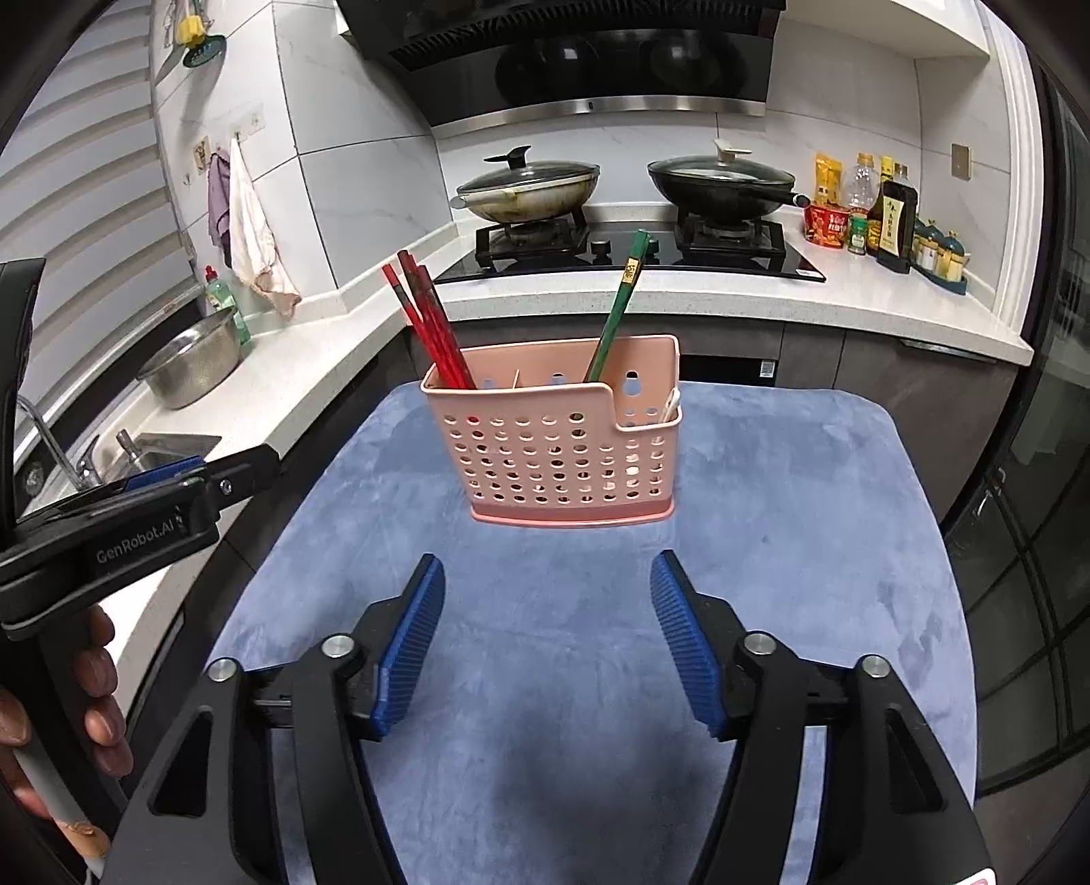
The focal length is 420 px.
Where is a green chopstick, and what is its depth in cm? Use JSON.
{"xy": [633, 265], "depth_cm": 25.8}
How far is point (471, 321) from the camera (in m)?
0.720
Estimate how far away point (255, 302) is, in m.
0.769
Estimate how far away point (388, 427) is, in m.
0.520
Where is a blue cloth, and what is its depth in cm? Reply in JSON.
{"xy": [550, 751], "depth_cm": 23.0}
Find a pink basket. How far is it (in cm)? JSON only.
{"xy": [543, 450], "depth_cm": 31.1}
